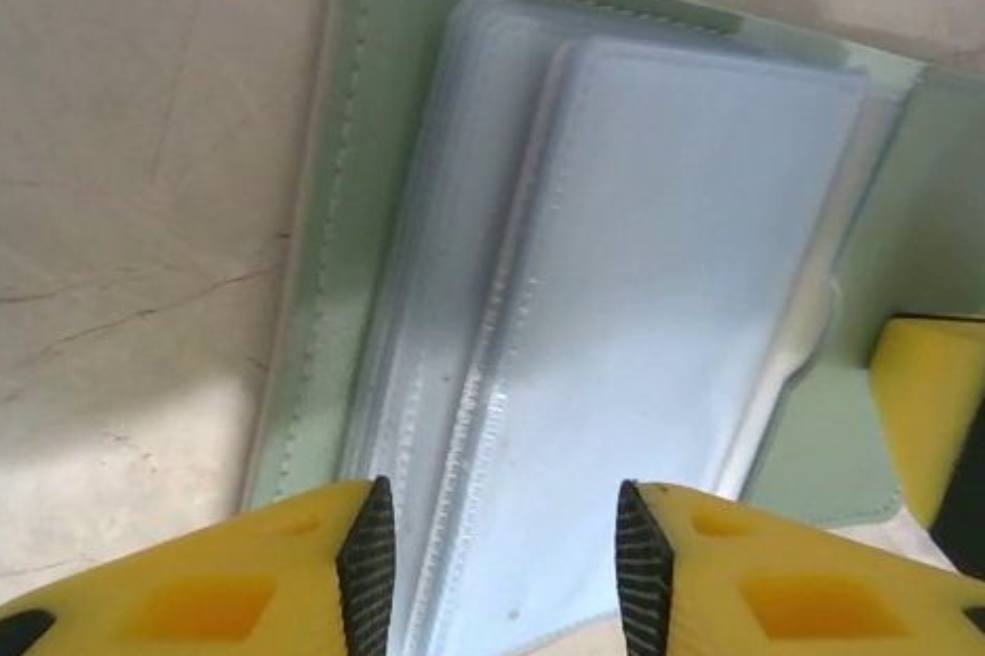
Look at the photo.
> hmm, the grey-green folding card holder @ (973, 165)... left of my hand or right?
It's right for the grey-green folding card holder @ (973, 165).
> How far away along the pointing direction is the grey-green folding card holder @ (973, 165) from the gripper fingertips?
Approx. 3 inches.
